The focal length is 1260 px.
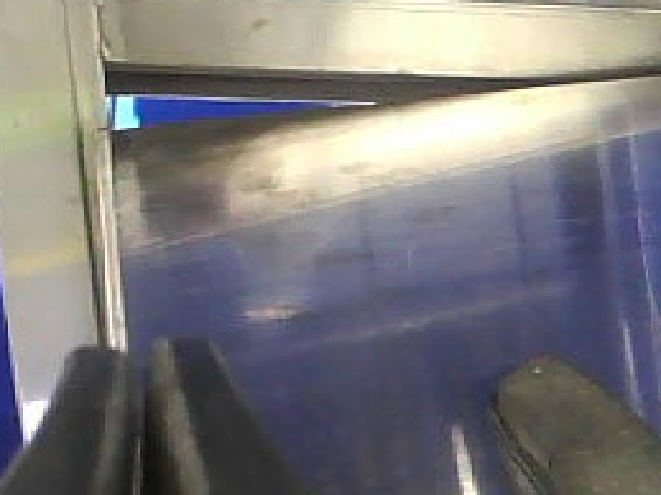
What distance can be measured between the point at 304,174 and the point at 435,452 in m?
0.201

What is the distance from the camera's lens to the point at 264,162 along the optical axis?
1.870ft

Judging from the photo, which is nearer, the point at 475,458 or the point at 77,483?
the point at 77,483

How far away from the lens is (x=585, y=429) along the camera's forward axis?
15.04 inches

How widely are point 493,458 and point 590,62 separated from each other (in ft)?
1.075

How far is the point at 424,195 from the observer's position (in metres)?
0.542

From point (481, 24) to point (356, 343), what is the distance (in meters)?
0.253

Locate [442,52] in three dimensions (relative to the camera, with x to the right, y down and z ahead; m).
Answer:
(0.056, -0.098, 0.641)

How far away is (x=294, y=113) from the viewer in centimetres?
62.2

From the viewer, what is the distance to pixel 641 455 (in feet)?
1.218

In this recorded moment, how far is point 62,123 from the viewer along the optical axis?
23.53 inches

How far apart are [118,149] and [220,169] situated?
59 millimetres

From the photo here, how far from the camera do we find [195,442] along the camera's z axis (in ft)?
0.326

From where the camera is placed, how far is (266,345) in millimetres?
440

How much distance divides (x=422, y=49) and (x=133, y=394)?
0.540 meters

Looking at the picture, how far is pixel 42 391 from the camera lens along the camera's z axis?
0.621 metres

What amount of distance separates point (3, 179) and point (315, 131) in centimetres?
15.3

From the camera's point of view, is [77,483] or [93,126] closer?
[77,483]

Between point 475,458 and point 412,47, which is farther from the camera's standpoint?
point 412,47

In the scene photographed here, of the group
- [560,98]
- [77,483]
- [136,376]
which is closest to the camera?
[77,483]

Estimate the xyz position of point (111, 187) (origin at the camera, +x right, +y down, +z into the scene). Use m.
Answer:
(-0.096, -0.026, 0.548)

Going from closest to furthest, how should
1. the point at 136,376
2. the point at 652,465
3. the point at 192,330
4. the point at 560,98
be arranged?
the point at 136,376
the point at 652,465
the point at 192,330
the point at 560,98

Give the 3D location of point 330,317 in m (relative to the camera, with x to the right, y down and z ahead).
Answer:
(0.000, 0.025, 0.455)
